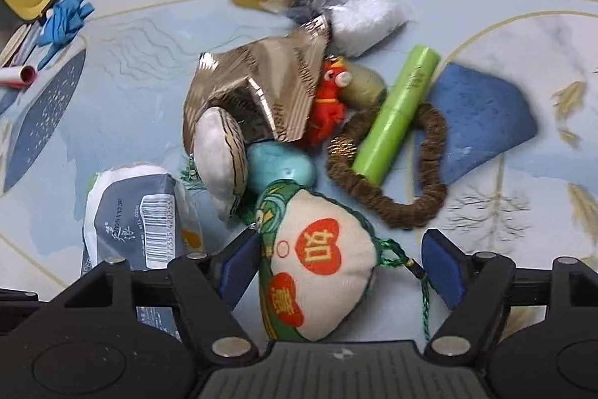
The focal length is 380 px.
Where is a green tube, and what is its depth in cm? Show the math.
Pixel: (377, 153)
Edge pixels: (381, 106), (411, 121)
Size in the image = sqrt((411 - 381)^2 + (121 - 106)^2) = 34 px
True size ≈ 1.7 cm
Depth = focal length * true size / size in the image = 380 * 1.7 / 34 = 19.0 cm
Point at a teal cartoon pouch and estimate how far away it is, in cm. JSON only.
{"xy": [321, 250], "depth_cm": 12.3}
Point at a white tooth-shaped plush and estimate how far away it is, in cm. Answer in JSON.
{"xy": [219, 148], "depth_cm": 16.6}
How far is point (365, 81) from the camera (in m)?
0.208
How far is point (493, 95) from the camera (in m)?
0.207
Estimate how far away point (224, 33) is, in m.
0.291
